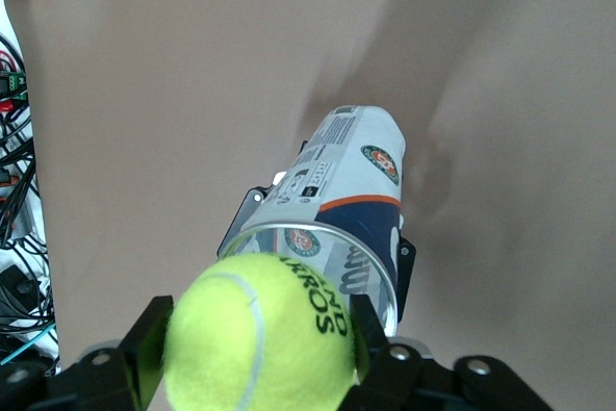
<question>Stretching a string straight from the camera to each, which of the yellow tennis ball at [261, 333] or the can at [342, 208] needs less string?</question>
<answer>the yellow tennis ball</answer>
<question>Rejecting the object shown lower in the frame, which of the yellow tennis ball at [261, 333] or the can at [342, 208] would be chosen?</question>
<answer>the can</answer>
